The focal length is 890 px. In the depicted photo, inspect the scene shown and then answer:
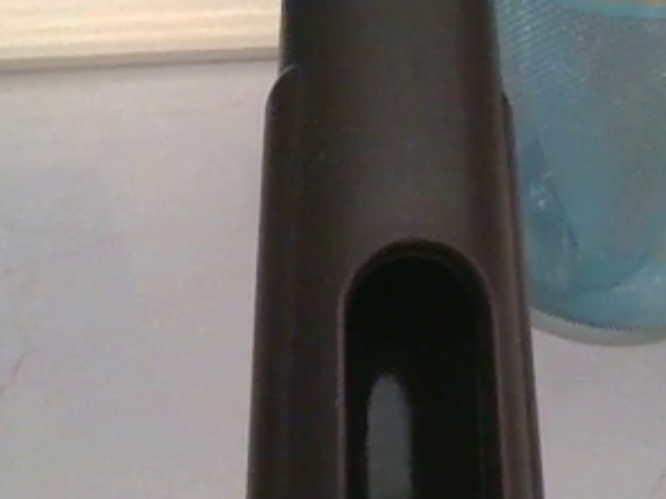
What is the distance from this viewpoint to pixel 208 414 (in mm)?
494

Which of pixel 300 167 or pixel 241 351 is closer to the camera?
pixel 300 167

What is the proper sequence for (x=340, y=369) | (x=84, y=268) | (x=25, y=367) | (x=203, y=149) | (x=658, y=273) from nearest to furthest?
(x=340, y=369) → (x=658, y=273) → (x=25, y=367) → (x=84, y=268) → (x=203, y=149)

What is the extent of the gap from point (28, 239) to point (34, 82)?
0.14 m

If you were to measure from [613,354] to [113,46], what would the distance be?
417 mm

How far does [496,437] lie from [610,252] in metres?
0.39

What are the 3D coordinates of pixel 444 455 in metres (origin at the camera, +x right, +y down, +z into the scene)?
(0.010, 0.018, 0.074)

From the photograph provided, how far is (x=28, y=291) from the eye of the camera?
545 mm

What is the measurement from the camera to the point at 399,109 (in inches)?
2.99

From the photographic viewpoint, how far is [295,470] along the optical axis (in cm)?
6.6

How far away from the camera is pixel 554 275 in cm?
46.5

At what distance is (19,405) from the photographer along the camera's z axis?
1.632ft

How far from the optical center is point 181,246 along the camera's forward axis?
0.57m

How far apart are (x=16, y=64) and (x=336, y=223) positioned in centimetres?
64.8

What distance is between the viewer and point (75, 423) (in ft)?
1.61

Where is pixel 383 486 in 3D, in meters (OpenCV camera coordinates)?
(0.004, 0.021, 0.075)

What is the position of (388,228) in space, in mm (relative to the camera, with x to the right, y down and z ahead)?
(4, -2, 71)

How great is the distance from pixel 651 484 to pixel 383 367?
444mm

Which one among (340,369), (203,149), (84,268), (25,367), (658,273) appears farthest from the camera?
(203,149)

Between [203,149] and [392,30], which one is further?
[203,149]

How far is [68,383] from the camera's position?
0.51 metres
